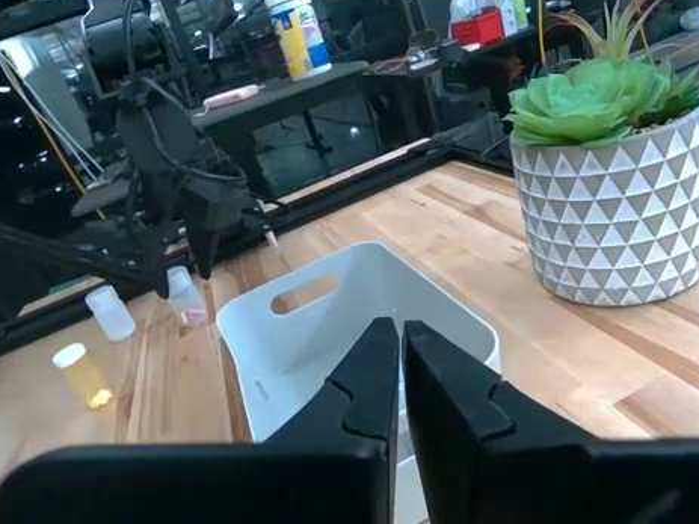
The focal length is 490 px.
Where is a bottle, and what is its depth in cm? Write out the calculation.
Pixel: (103, 302)
Opposite edges: (96, 288), (124, 337)
Span in the image = √((124 - 96)² + (337 - 288)²) = 56 px
Actual span ≈ 6.6 cm
Distance from the camera = focal length · actual span / span in the image = 490 · 6.6 / 56 = 57.8 cm
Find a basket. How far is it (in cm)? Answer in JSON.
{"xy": [287, 348], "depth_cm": 41.0}
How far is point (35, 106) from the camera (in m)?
3.055
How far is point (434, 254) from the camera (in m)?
0.542
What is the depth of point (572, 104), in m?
0.328
